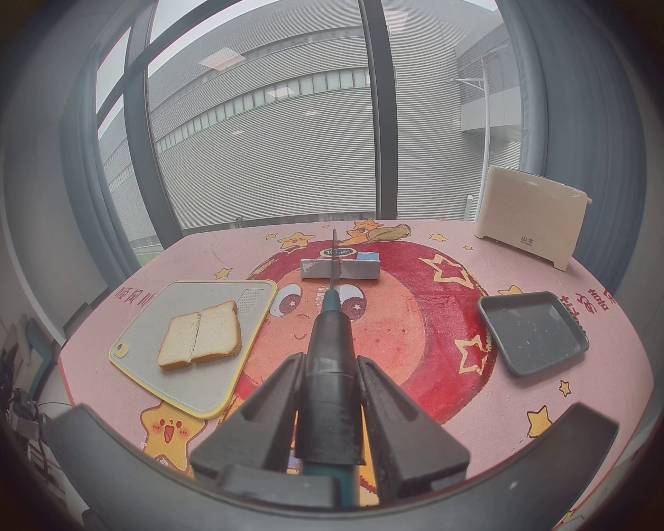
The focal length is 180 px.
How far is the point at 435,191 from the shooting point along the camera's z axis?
0.73 metres

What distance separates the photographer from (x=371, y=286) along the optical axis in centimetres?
24.4

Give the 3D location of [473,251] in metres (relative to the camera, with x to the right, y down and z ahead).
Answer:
(0.271, -0.027, 0.289)

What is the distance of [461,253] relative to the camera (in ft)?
0.94

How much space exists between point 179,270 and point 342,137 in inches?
31.30

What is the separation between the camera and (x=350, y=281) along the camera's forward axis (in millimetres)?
256

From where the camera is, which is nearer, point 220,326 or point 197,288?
point 220,326

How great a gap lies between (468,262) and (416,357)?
0.699 feet

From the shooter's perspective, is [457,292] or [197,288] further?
[197,288]

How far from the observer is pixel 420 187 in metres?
0.73

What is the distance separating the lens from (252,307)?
225mm

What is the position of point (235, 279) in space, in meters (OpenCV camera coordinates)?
(-0.163, 0.023, 0.283)

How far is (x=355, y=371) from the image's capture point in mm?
70

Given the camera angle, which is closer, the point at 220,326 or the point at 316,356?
the point at 316,356

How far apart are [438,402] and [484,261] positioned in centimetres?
26.5

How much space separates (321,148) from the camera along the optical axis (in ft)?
2.43

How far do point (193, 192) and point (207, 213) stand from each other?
17.3 centimetres
